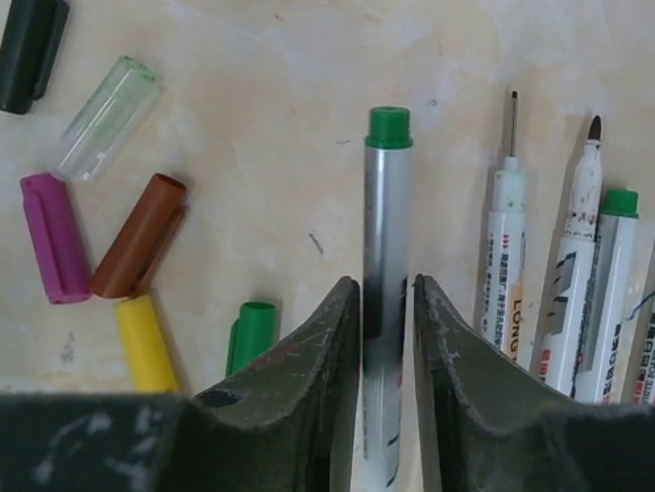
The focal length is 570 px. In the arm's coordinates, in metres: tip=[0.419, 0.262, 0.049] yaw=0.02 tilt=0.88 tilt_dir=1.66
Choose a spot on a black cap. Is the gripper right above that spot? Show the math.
Black cap: at (36, 13)
Where the gripper would land: (388, 288)
Offset right in the image ≈ -0.108 m
Offset up in the image ≈ 0.080 m
Image right, in the arm's axes = (cos(yaw), sin(yaw)) = (cos(0.02), sin(0.02)) = (1.000, 0.020)
Image up, in the arm's axes = (-sin(yaw), cos(yaw)) = (-0.020, 1.000)
Move = offset right × image right + offset up × image up = -0.108 × (1.000, 0.020) + 0.080 × (-0.020, 1.000) = (-0.110, 0.078) m
Target = tip + move = (0.419, 0.262) + (-0.110, 0.078) = (0.309, 0.340) m
Distance to move = √((-0.110)² + 0.078²) = 0.135 m
Lined up (within 0.02 m)? 0.135 ≥ 0.02, so no
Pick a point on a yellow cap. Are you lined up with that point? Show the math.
Yellow cap: at (137, 318)
Where the gripper would land: (388, 288)
Offset right in the image ≈ -0.079 m
Offset up in the image ≈ -0.012 m
Image right, in the arm's axes = (cos(yaw), sin(yaw)) = (cos(0.02), sin(0.02)) = (1.000, 0.020)
Image up, in the arm's axes = (-sin(yaw), cos(yaw)) = (-0.020, 1.000)
Move = offset right × image right + offset up × image up = -0.079 × (1.000, 0.020) + (-0.012) × (-0.020, 1.000) = (-0.079, -0.014) m
Target = tip + move = (0.419, 0.262) + (-0.079, -0.014) = (0.340, 0.248) m
Distance to move = √((-0.079)² + (-0.014)²) = 0.080 m
Lined up (within 0.02 m)? 0.080 ≥ 0.02, so no
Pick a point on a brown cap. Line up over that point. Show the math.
Brown cap: at (129, 264)
Where the gripper would land: (388, 288)
Offset right in the image ≈ -0.081 m
Offset up in the image ≈ 0.004 m
Image right, in the arm's axes = (cos(yaw), sin(yaw)) = (cos(0.02), sin(0.02)) = (1.000, 0.020)
Image up, in the arm's axes = (-sin(yaw), cos(yaw)) = (-0.020, 1.000)
Move = offset right × image right + offset up × image up = -0.081 × (1.000, 0.020) + 0.004 × (-0.020, 1.000) = (-0.081, 0.002) m
Target = tip + move = (0.419, 0.262) + (-0.081, 0.002) = (0.338, 0.264) m
Distance to move = √((-0.081)² + 0.002²) = 0.081 m
Lined up already (within 0.02 m)? 0.081 ≥ 0.02, so no
